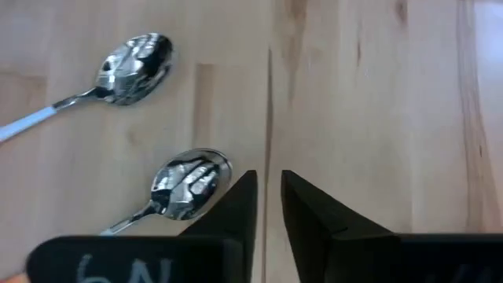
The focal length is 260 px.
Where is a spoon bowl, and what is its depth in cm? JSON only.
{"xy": [189, 180], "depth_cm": 12.8}
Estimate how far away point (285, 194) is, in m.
0.103
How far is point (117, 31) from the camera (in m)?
0.153
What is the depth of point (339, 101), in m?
0.153
